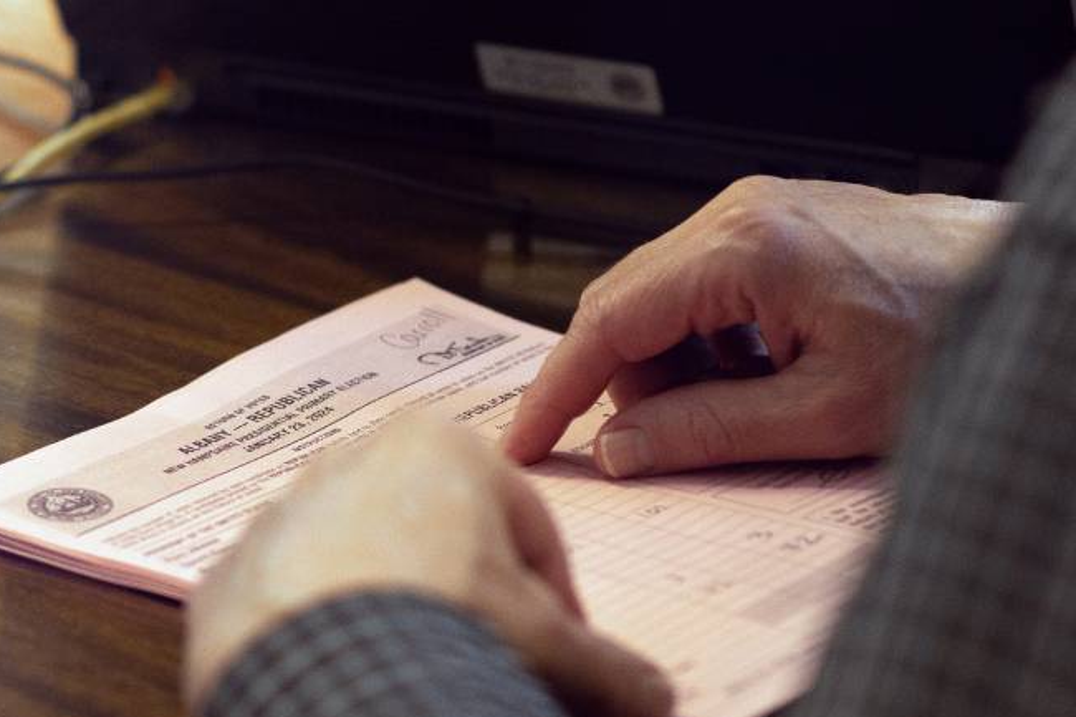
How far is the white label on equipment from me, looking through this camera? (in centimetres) The depth is 94.5 centimeters.
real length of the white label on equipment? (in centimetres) around 6.6 centimeters
